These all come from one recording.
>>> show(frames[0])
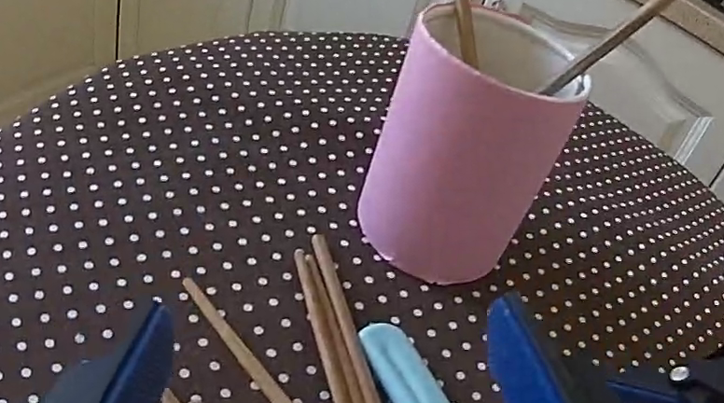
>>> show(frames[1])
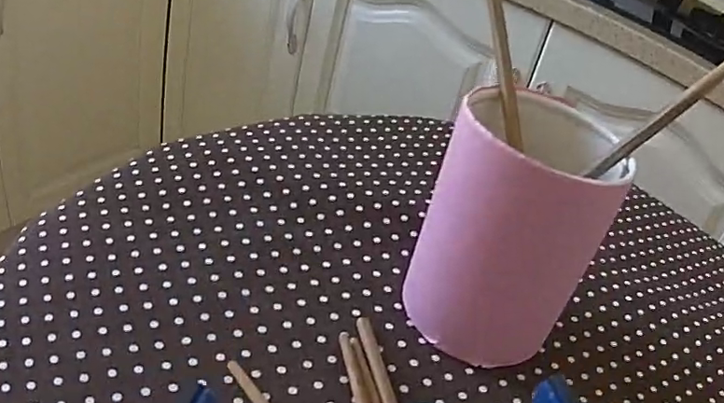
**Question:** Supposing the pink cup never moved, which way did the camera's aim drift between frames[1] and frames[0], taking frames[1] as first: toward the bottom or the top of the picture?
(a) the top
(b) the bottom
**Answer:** b

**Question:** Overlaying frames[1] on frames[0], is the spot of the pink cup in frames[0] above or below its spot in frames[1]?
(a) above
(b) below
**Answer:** a

